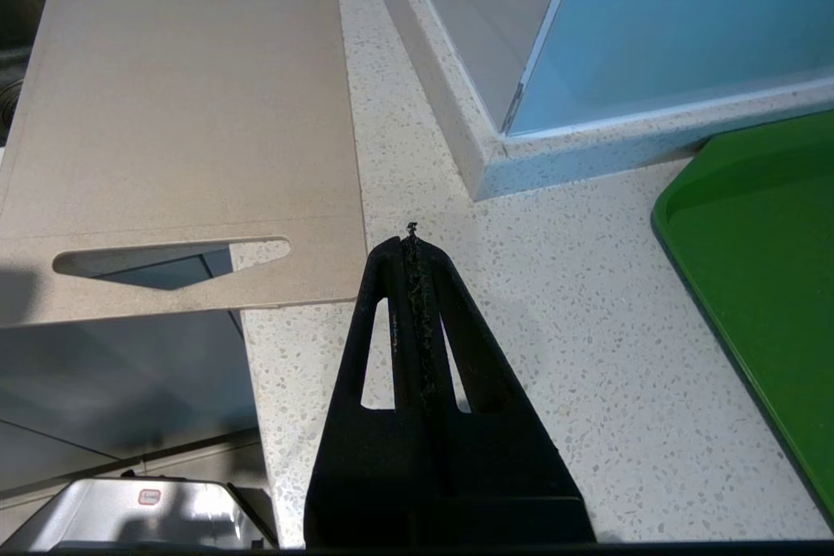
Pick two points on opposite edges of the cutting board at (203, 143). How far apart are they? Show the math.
Physical size ~ 25.2 cm
Opposite edges: (3, 158), (353, 132)
Size in pixels = sqrt((353 - 3)**2 + (158 - 132)**2) = 351 px
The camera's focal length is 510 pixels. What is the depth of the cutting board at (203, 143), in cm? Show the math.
Depth = focal length * physical size / size in pixels = 510 * 25.2 / 351 = 36.6 cm
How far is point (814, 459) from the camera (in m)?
0.28
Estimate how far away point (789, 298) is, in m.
0.35
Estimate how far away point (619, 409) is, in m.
0.30
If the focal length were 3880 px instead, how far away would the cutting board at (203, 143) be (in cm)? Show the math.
Depth = focal length * physical size / size in pixels = 3880 * 25.2 / 351 = 278.6 cm
